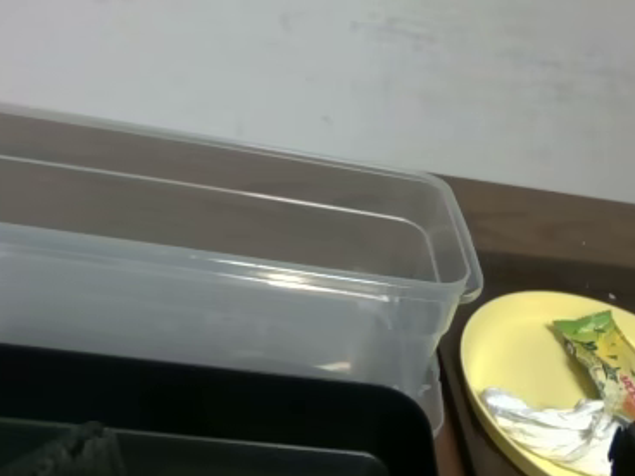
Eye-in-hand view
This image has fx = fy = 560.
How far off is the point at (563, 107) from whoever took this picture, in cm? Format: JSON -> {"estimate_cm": 57.4}
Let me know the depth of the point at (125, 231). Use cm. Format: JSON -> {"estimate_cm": 38.7}
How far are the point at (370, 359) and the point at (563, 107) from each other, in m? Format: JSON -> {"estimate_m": 0.428}
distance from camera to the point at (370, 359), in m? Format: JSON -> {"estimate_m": 0.273}
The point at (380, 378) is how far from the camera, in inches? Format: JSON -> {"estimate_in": 11.1}
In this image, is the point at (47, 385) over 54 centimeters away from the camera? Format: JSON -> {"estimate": false}
